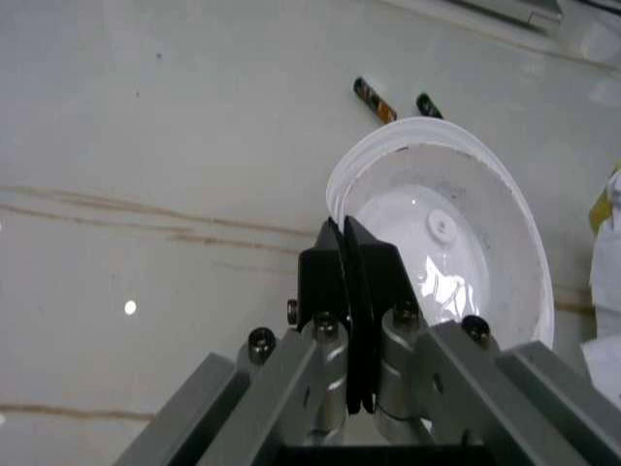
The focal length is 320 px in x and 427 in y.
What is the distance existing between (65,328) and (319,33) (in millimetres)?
290

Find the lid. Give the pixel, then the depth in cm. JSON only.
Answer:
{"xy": [452, 238], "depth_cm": 16.0}

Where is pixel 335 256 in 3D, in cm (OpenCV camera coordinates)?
(1.0, 0.6, 11.8)

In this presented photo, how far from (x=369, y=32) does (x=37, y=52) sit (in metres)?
0.299

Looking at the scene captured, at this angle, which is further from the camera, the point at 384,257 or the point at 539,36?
the point at 539,36

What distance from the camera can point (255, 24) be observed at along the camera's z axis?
315mm

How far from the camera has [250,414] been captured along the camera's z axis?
0.065m

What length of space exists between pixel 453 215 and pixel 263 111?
143 millimetres

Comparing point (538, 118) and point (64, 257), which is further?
point (538, 118)

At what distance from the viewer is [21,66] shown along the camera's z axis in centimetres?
22.5

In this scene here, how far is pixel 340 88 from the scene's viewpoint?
10.50 inches

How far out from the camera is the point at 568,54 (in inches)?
15.28

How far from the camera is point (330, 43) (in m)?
0.315

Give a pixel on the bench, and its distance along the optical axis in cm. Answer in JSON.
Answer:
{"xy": [146, 146], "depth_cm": 19.6}

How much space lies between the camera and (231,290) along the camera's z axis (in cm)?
14.9

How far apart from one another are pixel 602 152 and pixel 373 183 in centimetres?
24.6

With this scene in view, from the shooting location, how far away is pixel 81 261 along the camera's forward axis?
146mm

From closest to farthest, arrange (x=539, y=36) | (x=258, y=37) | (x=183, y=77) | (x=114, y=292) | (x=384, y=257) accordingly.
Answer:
(x=384, y=257) → (x=114, y=292) → (x=183, y=77) → (x=258, y=37) → (x=539, y=36)

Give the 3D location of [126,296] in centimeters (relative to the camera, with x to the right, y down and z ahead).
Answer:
(-8.2, 2.1, 14.0)
